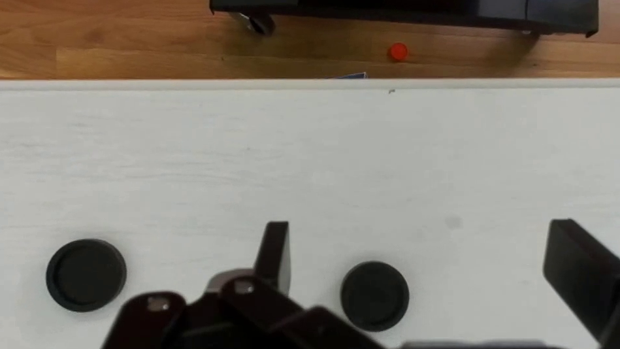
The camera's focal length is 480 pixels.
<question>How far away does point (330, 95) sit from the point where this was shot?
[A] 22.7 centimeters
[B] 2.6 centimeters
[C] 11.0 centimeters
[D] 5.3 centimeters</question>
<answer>A</answer>
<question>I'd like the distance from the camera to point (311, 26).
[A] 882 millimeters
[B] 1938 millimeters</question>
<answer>A</answer>
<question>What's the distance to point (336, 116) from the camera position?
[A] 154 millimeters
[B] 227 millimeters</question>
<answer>B</answer>
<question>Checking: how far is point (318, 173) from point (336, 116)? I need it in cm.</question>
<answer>2.9 centimeters</answer>
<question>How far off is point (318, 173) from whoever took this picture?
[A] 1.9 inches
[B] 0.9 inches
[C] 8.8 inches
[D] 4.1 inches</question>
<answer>C</answer>
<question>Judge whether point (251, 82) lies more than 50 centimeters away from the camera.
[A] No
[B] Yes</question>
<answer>A</answer>
